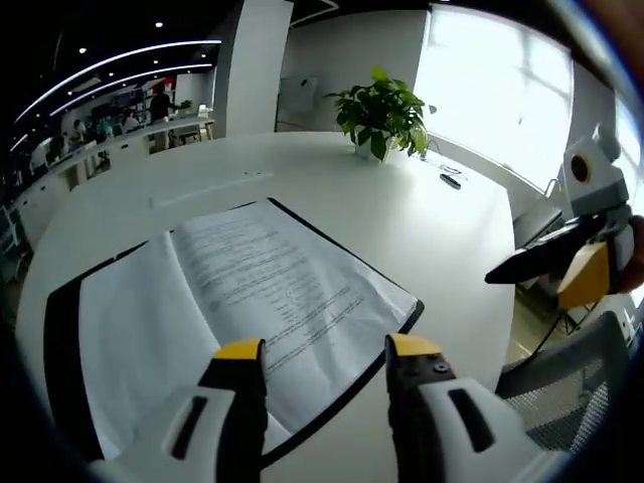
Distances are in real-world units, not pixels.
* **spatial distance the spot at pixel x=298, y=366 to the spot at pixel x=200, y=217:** 26.0 cm
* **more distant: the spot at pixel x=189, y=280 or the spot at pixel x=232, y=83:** the spot at pixel x=232, y=83
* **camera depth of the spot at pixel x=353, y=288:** 22.4 cm
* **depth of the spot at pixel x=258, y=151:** 66.4 cm
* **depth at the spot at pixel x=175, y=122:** 180.6 cm
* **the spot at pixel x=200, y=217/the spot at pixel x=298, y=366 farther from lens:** the spot at pixel x=200, y=217
